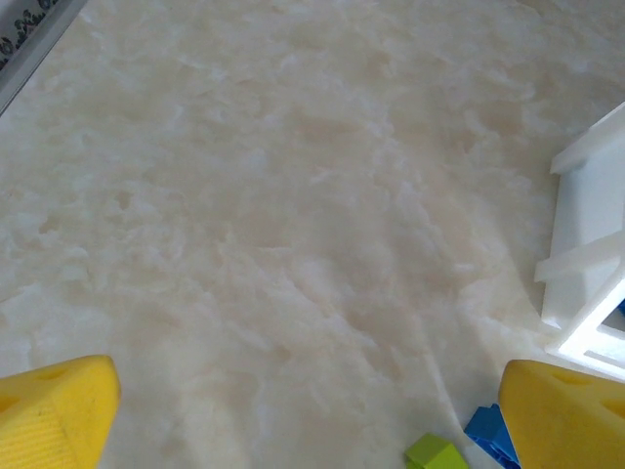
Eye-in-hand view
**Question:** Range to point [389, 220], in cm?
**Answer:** 27.2

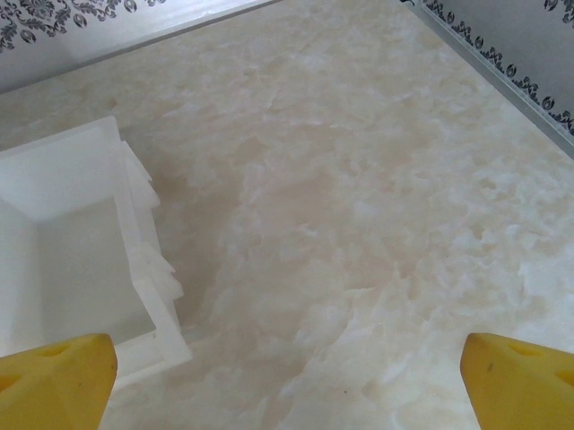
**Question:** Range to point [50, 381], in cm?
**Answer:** 6.9

